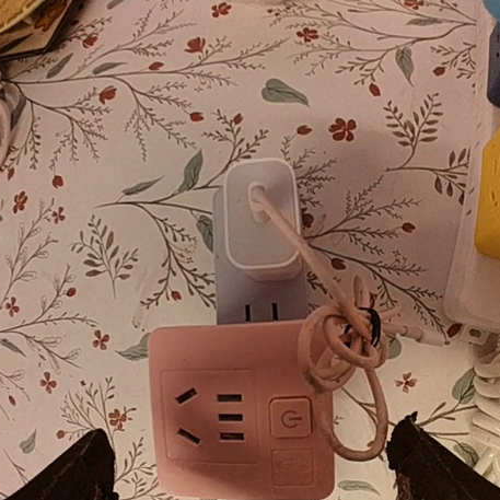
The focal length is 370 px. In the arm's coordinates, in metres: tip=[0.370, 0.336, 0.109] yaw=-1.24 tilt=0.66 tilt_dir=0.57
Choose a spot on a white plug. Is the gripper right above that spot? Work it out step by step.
White plug: pixel (258, 251)
Where the gripper would land: (259, 439)
Offset right in the image: about -0.002 m
Offset up in the image: about 0.063 m
Image right, in the arm's axes = (cos(yaw), sin(yaw)) = (cos(-1.24), sin(-1.24)) = (0.325, -0.946)
Image up, in the arm's axes = (-sin(yaw), cos(yaw)) = (0.946, 0.325)
Move = offset right * image right + offset up * image up = -0.002 * (0.325, -0.946) + 0.063 * (0.946, 0.325) = (0.059, 0.022) m
New position = tip + move = (0.370, 0.336) + (0.059, 0.022) = (0.429, 0.358) m
Distance to move = sqrt(0.059^2 + 0.022^2) = 0.063 m
Lined up (within 0.02 m)? 0.063 >= 0.02, so no
